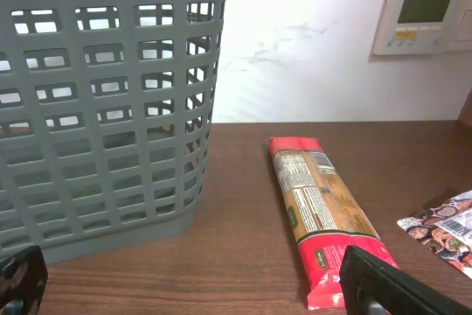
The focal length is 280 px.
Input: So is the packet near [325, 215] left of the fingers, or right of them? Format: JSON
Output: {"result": "right"}
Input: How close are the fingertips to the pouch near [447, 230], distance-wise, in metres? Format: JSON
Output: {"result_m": 0.349}
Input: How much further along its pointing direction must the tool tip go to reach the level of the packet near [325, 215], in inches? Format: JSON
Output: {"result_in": 7.4}
